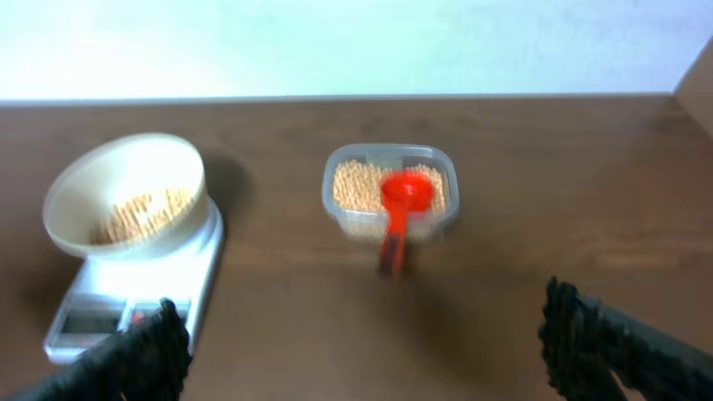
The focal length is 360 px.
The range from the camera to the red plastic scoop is 44.7cm.
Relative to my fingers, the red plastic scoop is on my right.
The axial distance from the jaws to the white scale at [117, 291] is 25.2cm.
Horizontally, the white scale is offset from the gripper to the left.
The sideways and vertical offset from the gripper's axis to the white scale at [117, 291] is 26.9cm left and 19.3cm down.
